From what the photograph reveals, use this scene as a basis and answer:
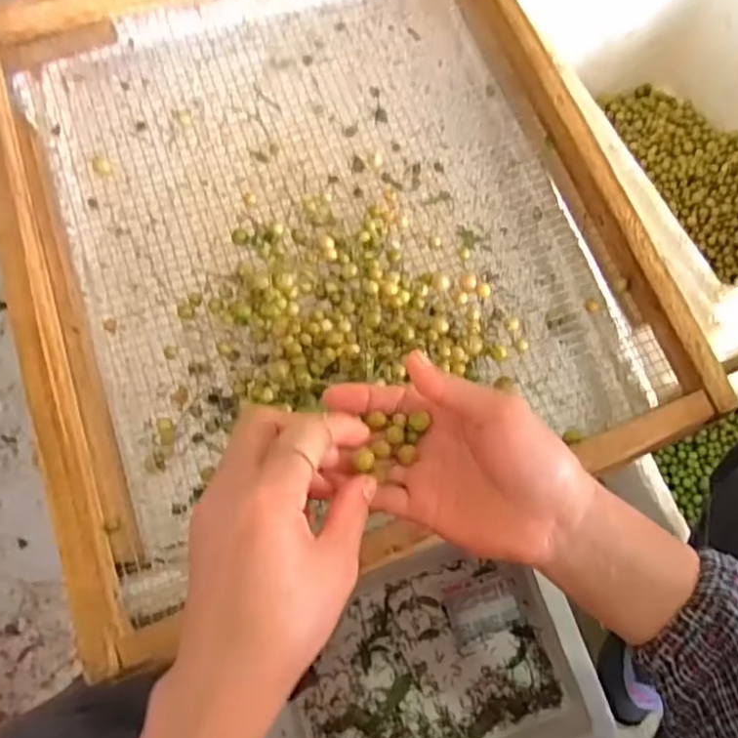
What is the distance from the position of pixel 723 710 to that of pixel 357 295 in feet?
1.257

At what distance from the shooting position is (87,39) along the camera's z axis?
671mm

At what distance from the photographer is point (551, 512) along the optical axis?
0.312 meters

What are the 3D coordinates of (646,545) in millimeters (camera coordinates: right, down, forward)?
(141, 90, 307)

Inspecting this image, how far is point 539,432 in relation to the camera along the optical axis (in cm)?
31.7

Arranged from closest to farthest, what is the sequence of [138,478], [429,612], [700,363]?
[700,363]
[138,478]
[429,612]

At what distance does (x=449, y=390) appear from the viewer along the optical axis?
33.0 centimetres

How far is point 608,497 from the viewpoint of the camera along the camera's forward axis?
316 millimetres

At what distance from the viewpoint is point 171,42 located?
2.405ft

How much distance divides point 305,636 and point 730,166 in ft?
3.051

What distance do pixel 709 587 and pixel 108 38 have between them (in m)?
0.688

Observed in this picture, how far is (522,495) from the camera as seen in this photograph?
1.038 feet

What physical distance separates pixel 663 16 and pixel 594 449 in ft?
2.421

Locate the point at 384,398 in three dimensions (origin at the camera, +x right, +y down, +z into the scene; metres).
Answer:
(0.011, 0.018, 0.375)

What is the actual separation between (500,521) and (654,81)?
97.3 cm

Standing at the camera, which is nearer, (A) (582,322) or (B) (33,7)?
(A) (582,322)

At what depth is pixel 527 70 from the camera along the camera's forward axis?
588 millimetres

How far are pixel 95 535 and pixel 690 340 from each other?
17.49 inches

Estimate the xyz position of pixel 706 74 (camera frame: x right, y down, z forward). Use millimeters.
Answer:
(501, -431, 940)

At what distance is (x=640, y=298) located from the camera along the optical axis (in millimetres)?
507

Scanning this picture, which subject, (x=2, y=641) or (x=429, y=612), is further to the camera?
(x=2, y=641)

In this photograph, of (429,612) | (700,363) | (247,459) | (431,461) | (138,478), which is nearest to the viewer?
(247,459)

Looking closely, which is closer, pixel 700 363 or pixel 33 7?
pixel 700 363
